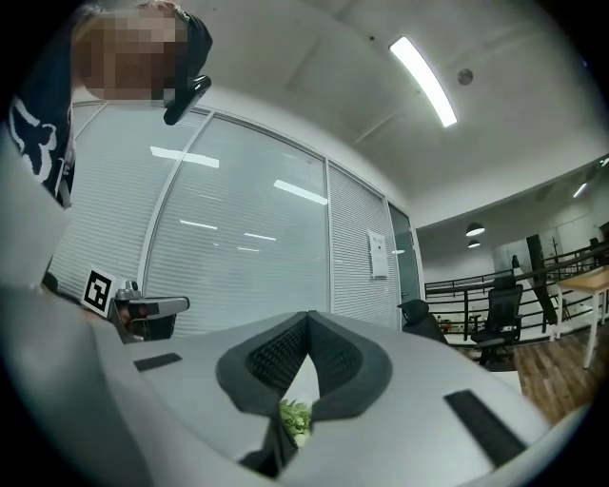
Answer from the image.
Point [241, 281] is at a depth of six hundred ninety-seven millimetres.
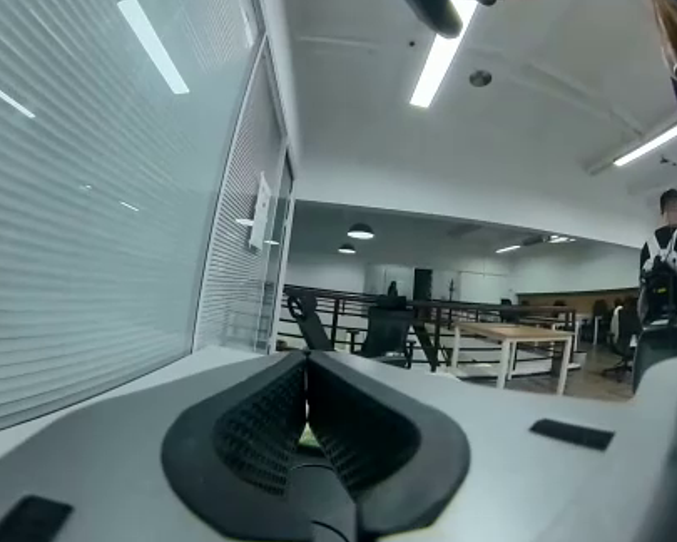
Point [375, 340] is at a depth of two thousand eight hundred sixty-nine millimetres.
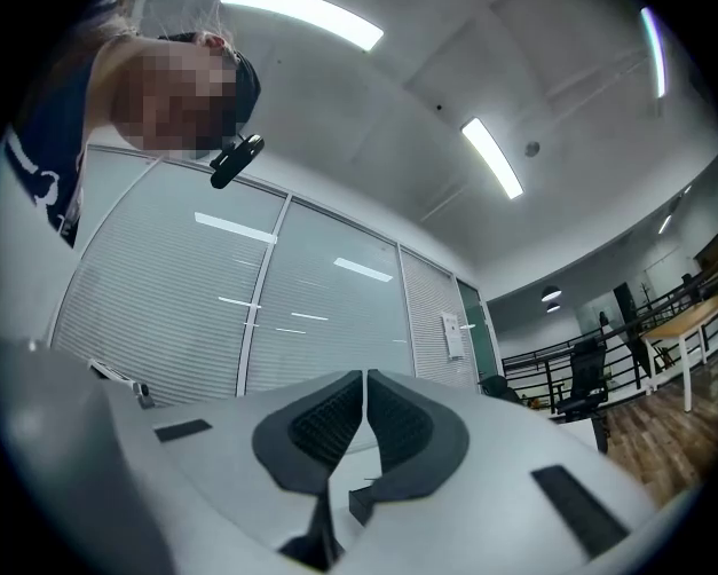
Point [494, 159] is at a depth of one thousand one hundred ninety-seven millimetres.
